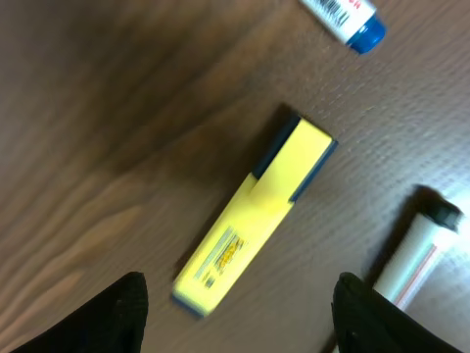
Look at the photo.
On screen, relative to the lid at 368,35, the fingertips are lower.
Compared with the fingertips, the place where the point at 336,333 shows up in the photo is lower.
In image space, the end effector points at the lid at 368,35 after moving up.
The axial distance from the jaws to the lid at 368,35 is 6cm.
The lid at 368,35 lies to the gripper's right.
